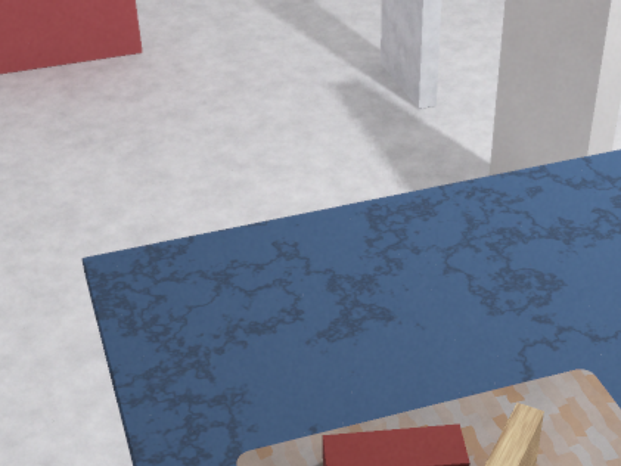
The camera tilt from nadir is 55°.
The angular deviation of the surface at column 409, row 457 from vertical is 90°.
